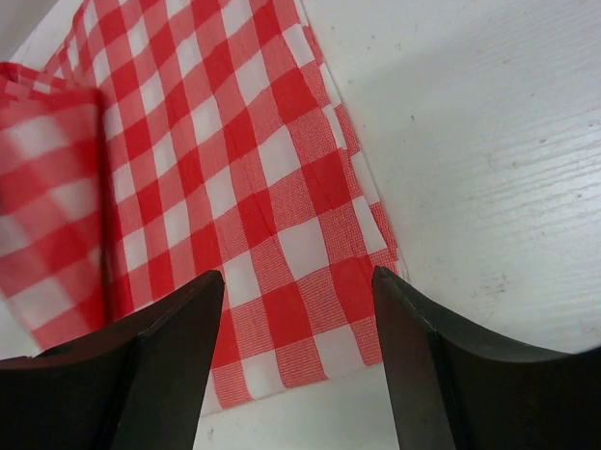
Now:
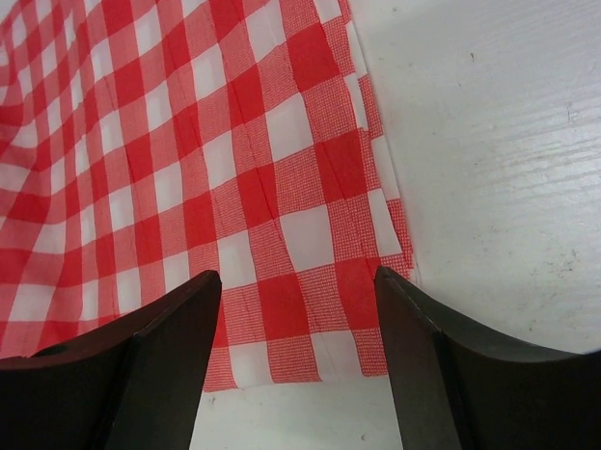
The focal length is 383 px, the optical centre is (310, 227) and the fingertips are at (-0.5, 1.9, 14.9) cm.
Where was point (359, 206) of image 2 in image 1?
[346, 213]
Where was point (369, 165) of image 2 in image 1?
[351, 177]
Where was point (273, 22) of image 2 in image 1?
[258, 71]
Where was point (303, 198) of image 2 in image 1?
[296, 213]
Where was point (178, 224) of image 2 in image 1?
[187, 255]
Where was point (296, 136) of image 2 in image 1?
[285, 162]
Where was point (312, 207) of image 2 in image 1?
[305, 221]
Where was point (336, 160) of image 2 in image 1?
[322, 177]
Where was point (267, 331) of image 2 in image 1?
[274, 340]
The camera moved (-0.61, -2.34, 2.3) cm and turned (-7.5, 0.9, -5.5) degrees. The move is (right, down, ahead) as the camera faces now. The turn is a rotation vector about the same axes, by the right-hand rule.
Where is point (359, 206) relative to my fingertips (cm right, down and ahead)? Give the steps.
Same point in image 1: (346, 213)
Lens distortion: small
Without the rotation = (346, 213) rotated by (7.5, -0.9, 5.5) degrees = (344, 166)
Parallax in y = 166 − 206 = -40 px
Pixels from centre = 166 − 227 = -61 px
Depth = (focal length × move down − pixels from centre × move ahead) / parallax = (383 × (-2.34) − (-61) × 2.3) / (-40) = (-896.22 − (-140.3)) / (-40) = -755.92 / (-40) = 18.9 cm
Right of the camera = (x − centre x) × depth / focal length = (359 − 310) × 18.9 / 383 = 2.4 cm
Down from the camera = (y − centre y) × depth / focal length = (206 − 227) × 18.9 / 383 = -1.0 cm
Offset = (right, down, depth) − fingertips = (2.4, -1.0, 18.9) − (-0.5, 1.9, 14.9) = (2.9, -2.9, 4.0) cm
If I closed now, would that point be between the fingertips? no
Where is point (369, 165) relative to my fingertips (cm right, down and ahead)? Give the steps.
Same point in image 1: (351, 177)
Lens distortion: small
Without the rotation = (351, 177) rotated by (7.5, -0.9, 5.5) degrees = (353, 129)
Parallax in y = 129 − 165 = -36 px
Pixels from centre = 129 − 227 = -98 px
Depth = (focal length × move down − pixels from centre × move ahead) / parallax = (383 × (-2.34) − (-98) × 2.3) / (-36) = (-896.22 − (-225.4)) / (-36) = -670.82 / (-36) = 18.6 cm
Right of the camera = (x − centre x) × depth / focal length = (369 − 310) × 18.6 / 383 = 2.9 cm
Down from the camera = (y − centre y) × depth / focal length = (165 − 227) × 18.6 / 383 = -3.0 cm
Offset = (right, down, depth) − fingertips = (2.9, -3.0, 18.6) − (-0.5, 1.9, 14.9) = (3.4, -4.9, 3.7) cm
If I closed now, would that point be between the fingertips? no
